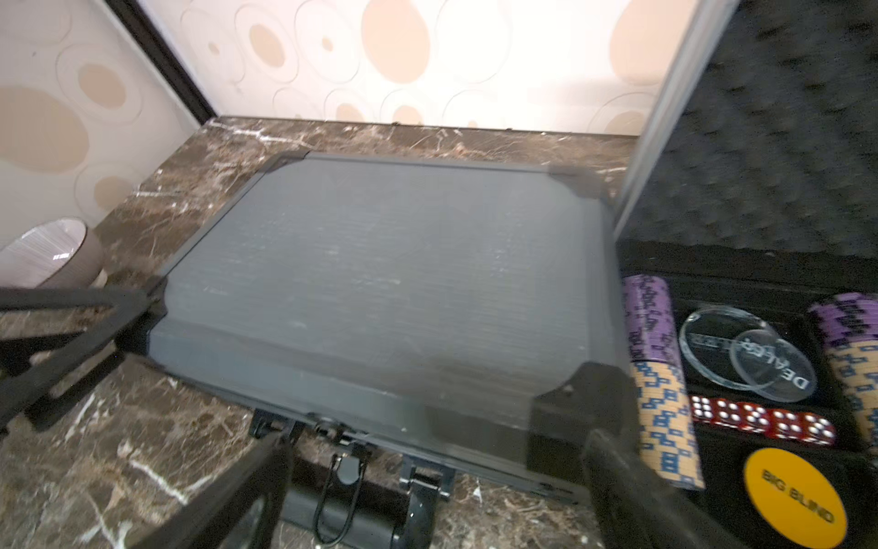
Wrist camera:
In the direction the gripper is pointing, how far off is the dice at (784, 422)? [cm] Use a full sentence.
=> Only counting the approach direction, the dice at (784, 422) is forward of the fingertip plane by 8.2 centimetres.
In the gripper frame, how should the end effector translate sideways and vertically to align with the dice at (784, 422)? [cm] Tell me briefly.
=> You'd move 23.5 centimetres right and 8.9 centimetres down.
